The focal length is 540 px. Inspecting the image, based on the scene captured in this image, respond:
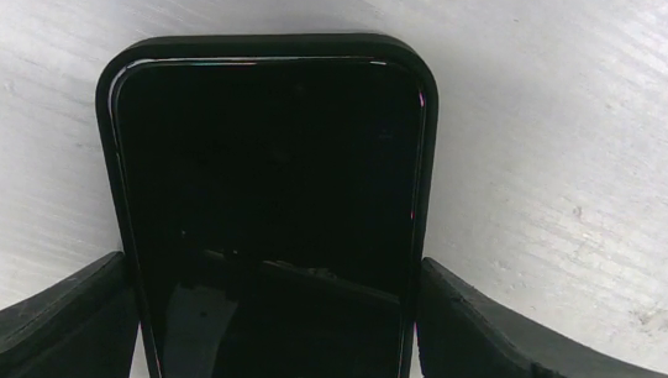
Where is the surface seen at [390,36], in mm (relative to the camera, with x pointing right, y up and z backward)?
(13, 34, -123)

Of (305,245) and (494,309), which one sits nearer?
(494,309)

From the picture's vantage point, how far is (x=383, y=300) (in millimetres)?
145

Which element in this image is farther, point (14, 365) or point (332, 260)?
point (332, 260)

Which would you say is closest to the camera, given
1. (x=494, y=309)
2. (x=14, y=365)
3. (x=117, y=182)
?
(x=14, y=365)

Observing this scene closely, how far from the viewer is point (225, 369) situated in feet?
0.50

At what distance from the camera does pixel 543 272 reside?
0.511 ft

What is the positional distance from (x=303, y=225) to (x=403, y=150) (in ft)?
0.10

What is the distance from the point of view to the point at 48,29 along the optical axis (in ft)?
0.39

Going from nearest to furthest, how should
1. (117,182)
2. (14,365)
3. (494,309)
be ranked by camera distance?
(14,365) → (494,309) → (117,182)

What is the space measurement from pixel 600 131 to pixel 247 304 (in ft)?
0.33

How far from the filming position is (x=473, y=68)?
12.8 centimetres

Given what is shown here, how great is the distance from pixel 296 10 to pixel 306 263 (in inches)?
2.44

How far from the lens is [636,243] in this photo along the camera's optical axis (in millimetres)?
153

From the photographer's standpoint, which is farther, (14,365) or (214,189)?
(214,189)

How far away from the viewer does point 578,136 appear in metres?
0.14

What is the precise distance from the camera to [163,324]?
0.14 meters

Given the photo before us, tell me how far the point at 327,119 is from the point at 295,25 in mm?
22

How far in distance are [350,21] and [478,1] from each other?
0.03 meters

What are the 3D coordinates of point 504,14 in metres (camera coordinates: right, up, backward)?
(0.038, 0.039, -0.123)

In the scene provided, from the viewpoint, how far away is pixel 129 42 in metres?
0.12

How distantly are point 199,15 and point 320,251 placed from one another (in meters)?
0.06

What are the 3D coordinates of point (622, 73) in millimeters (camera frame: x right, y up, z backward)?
(67, 27, -131)
